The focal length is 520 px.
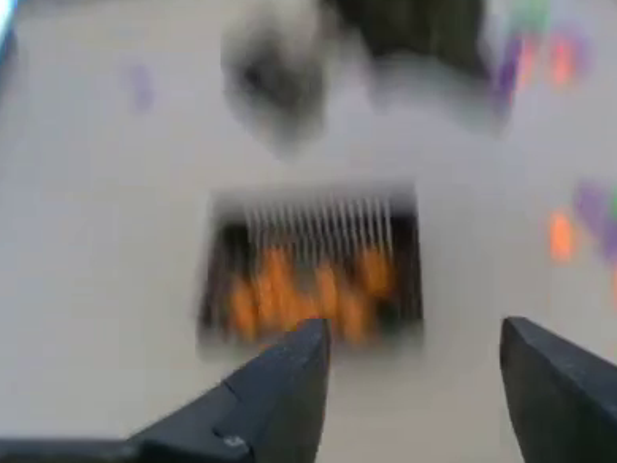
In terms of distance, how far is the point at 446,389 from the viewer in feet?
1.152

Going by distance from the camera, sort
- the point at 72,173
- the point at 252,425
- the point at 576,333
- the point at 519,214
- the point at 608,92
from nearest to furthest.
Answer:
the point at 252,425 → the point at 576,333 → the point at 519,214 → the point at 608,92 → the point at 72,173

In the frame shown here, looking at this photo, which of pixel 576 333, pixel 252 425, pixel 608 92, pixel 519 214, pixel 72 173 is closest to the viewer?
pixel 252 425

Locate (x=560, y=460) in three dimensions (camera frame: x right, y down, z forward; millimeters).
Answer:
(38, 34, 72)

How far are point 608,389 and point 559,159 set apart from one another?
0.416 metres

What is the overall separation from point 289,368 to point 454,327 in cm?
31.9

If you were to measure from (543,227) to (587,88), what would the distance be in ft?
0.543

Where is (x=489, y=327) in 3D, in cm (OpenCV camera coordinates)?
(13.5, 7.1, 36.9)

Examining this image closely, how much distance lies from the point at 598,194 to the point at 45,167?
0.517 metres

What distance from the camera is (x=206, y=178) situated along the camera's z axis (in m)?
0.490

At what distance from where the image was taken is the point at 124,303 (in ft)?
1.431

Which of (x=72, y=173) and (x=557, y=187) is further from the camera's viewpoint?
(x=72, y=173)

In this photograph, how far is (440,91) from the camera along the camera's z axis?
497 millimetres

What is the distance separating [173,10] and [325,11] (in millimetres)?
464

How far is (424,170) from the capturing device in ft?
1.482

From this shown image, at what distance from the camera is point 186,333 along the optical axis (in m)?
0.411

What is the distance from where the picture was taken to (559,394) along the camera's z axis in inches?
2.84

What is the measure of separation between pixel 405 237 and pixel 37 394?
30.7cm

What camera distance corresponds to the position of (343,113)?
1.650ft

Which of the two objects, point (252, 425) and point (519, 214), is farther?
point (519, 214)

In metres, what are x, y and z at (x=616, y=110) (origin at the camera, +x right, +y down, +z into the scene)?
(0.282, -0.111, 0.450)

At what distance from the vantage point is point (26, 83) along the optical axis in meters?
0.606

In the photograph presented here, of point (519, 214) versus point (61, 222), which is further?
point (61, 222)
